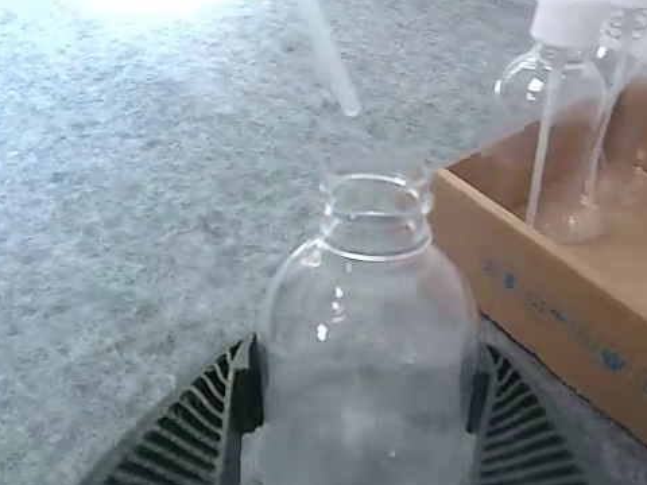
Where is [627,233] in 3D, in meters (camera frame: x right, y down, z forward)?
(0.155, -0.004, 0.300)

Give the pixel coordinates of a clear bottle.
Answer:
(367, 368)

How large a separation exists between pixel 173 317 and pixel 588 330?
0.549ft

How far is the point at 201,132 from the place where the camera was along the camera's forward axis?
0.371 m

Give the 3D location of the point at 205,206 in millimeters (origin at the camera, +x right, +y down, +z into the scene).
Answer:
(-61, -19, 320)

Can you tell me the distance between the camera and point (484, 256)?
0.240 meters

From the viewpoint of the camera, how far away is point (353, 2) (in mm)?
525

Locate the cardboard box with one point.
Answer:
[593, 315]

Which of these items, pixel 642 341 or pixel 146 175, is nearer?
pixel 642 341

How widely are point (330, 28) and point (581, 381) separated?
13.88 inches

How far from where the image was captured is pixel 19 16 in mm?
502

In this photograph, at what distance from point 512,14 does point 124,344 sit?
421mm

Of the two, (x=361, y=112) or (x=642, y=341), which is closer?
(x=642, y=341)

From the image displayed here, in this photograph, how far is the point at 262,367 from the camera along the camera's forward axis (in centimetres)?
12.3

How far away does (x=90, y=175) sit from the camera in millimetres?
341

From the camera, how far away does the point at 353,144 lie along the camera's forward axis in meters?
0.361

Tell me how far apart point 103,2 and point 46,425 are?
40.7 centimetres

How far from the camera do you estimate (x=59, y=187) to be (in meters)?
0.333

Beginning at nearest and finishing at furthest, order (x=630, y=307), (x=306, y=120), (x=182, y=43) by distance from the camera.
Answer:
(x=630, y=307) → (x=306, y=120) → (x=182, y=43)
